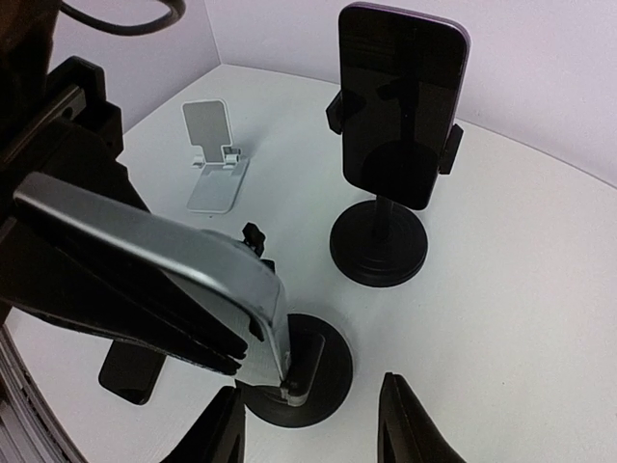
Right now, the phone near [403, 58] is sixteen centimetres from the gripper tips.
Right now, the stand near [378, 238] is twenty-eight centimetres from the gripper tips.
